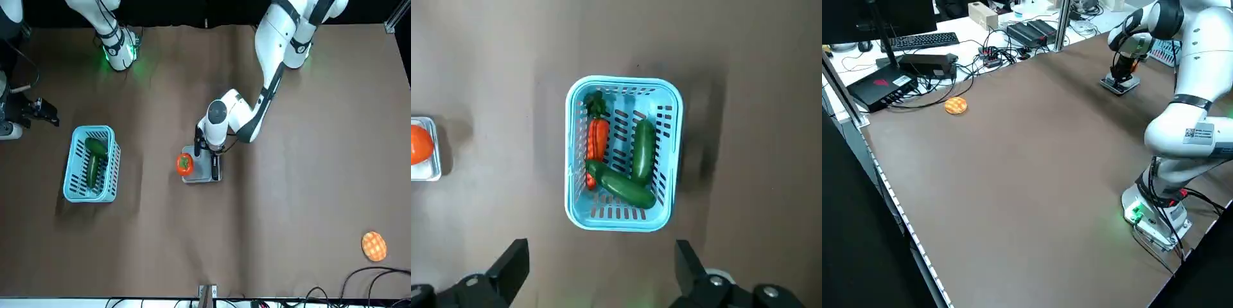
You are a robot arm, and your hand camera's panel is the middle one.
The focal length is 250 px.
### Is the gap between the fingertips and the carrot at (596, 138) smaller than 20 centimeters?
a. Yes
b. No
b

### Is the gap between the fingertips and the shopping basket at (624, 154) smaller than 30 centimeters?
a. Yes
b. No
b

